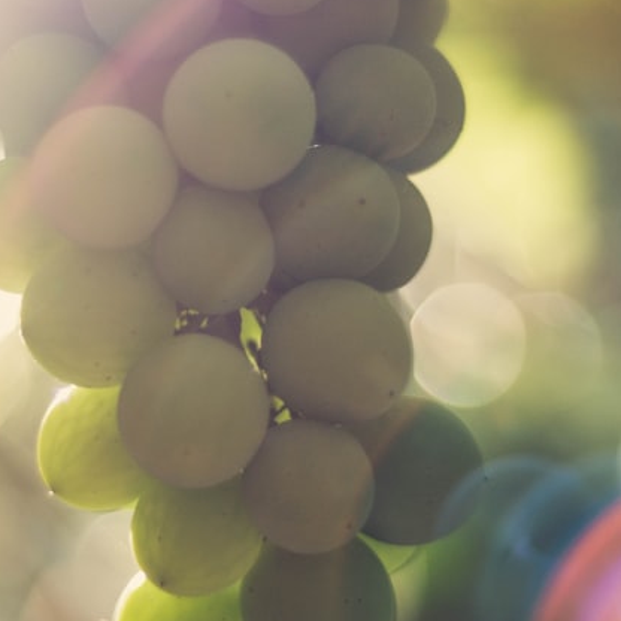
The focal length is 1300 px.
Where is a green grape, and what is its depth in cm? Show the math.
Pixel: (94, 314)
Endpoints: (21, 332), (169, 296)
Size in pixels = √((169 - 21)² + (332 - 296)²) = 152 px
Actual size ≈ 1.6 cm
Distance = focal length · actual size / size in pixels = 1300 · 1.6 / 152 = 13.7 cm
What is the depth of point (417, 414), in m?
0.147
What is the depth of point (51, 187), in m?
0.134
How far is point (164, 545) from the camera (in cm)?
14.2
